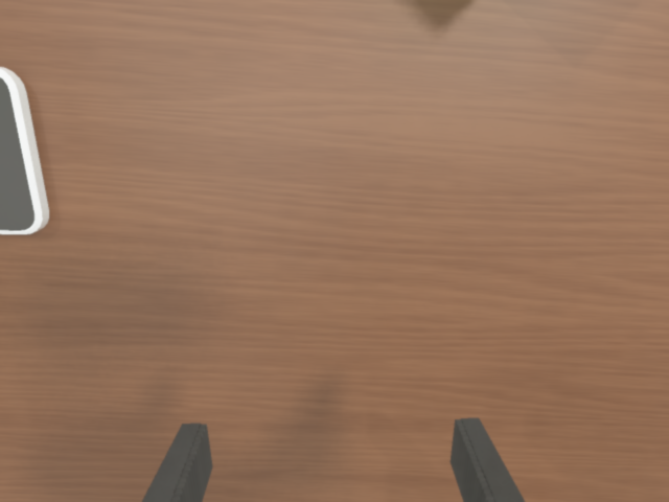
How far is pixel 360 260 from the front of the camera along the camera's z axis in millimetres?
200

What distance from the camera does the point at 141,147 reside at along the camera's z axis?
7.19 inches

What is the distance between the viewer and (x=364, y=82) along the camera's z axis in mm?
176

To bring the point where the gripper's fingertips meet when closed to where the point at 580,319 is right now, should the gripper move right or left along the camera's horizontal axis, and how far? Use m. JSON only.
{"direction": "right", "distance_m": 0.124}

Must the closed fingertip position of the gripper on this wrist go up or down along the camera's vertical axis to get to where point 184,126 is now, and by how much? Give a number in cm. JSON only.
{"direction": "up", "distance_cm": 10.8}

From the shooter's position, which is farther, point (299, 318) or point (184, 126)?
point (299, 318)

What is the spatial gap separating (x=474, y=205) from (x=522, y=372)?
9.5 centimetres

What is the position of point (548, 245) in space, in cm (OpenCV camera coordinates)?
(10.1, -0.3, 19.9)

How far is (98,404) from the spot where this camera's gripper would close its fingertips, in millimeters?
162

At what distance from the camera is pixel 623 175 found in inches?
7.45

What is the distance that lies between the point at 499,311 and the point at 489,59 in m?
0.12

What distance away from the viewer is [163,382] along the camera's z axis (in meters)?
0.22

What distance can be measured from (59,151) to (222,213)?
7.3 centimetres

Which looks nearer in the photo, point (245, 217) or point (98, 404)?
point (245, 217)

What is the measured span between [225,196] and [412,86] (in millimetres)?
94

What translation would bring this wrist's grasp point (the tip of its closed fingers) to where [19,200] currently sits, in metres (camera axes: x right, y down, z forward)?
(-0.134, -0.077, 0.060)

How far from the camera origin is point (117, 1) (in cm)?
16.5

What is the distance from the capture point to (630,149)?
186mm

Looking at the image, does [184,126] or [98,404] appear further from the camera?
[98,404]

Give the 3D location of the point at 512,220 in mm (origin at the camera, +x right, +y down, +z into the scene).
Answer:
(82, -14, 195)

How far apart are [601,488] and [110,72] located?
1.094 ft

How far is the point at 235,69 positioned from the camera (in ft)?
0.57

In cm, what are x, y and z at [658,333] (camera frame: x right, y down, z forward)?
(16.4, 4.2, 21.5)

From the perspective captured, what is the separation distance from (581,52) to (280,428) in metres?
0.23

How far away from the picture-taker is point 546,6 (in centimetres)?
16.8
